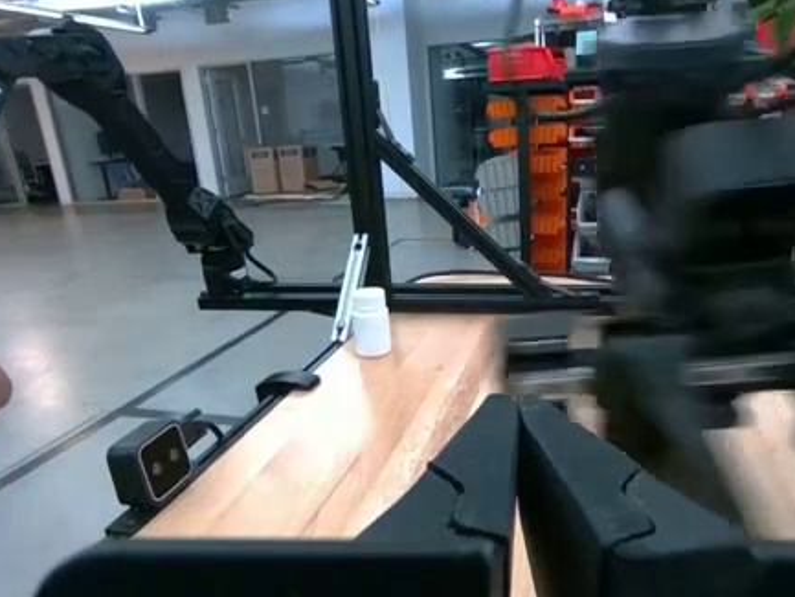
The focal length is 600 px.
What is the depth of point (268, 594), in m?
0.04
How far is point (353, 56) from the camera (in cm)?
69.3
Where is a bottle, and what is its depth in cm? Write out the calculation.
Location: (369, 311)
Edge pixels: (366, 289), (374, 357)
Apparent size = sqrt((374 - 366)**2 + (357 - 289)**2) = 68 px
True size ~ 7.4 cm
Depth = focal length * true size / apparent size = 600 * 7.4 / 68 = 65.3 cm
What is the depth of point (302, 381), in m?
0.58
